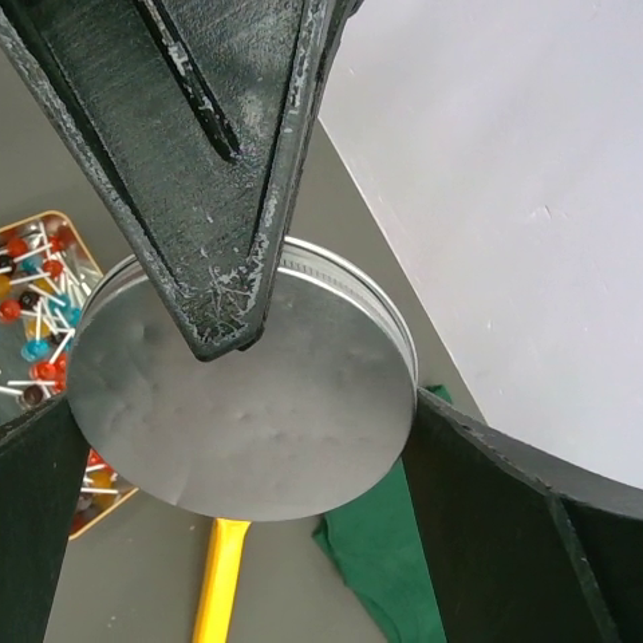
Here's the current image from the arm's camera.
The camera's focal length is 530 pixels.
the round silver lid at <287, 427> distance from fingertips: 3.1 centimetres
